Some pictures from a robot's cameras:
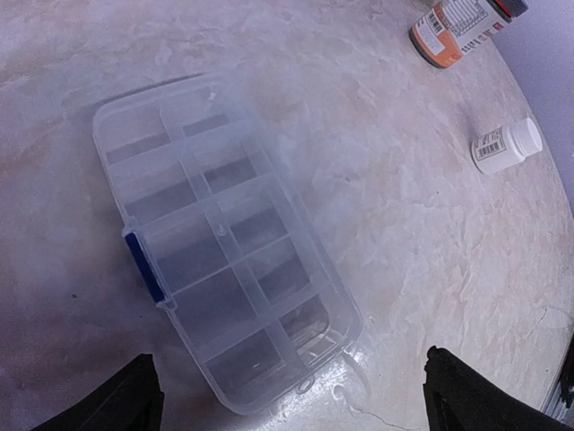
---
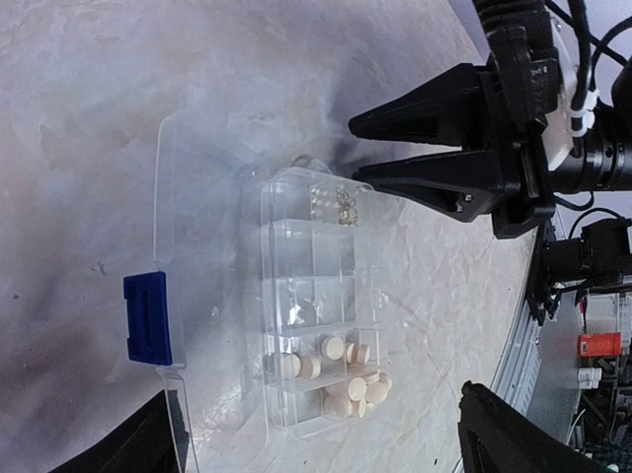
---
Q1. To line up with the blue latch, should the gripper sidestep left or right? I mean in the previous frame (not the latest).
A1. Left.

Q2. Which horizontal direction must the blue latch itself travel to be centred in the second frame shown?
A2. Right.

